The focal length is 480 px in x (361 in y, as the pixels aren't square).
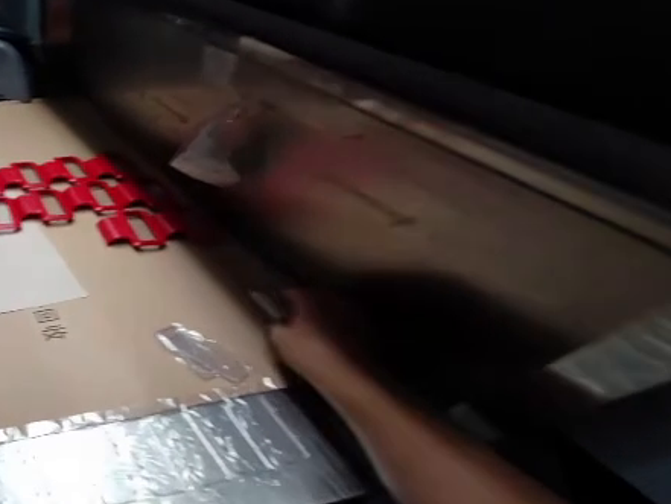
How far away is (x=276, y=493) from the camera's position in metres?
0.380

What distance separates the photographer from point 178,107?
0.701 meters

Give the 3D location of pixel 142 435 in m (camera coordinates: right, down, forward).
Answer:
(-0.131, 0.195, 0.366)

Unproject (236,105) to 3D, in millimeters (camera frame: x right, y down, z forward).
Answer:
(-98, -211, 590)

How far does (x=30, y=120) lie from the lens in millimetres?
807

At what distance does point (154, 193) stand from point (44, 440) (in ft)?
1.566

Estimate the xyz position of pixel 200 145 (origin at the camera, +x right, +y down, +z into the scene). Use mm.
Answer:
(-133, -161, 578)

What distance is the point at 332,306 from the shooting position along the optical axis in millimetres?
552

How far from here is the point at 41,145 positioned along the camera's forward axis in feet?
2.380

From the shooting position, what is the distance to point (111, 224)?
1.929 ft

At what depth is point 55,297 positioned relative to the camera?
0.458m

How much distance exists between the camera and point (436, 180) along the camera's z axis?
1.520 ft

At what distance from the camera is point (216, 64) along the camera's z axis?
0.611 metres

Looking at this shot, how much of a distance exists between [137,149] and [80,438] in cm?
63.0
